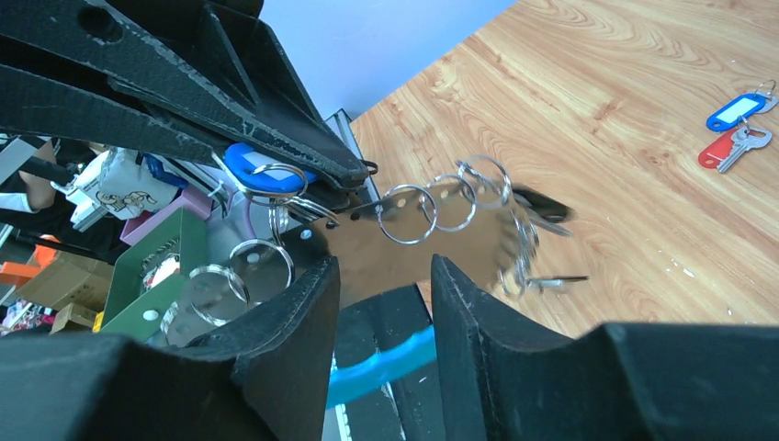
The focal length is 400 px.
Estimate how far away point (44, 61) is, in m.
0.104
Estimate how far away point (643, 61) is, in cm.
45.3
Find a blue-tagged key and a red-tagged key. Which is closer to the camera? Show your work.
Blue-tagged key: pixel (274, 181), depth: about 11.0 cm
Red-tagged key: pixel (715, 152), depth: about 35.1 cm
Comparison: 11.0 < 35.1
Closer to the camera: blue-tagged key
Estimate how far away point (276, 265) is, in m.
0.137
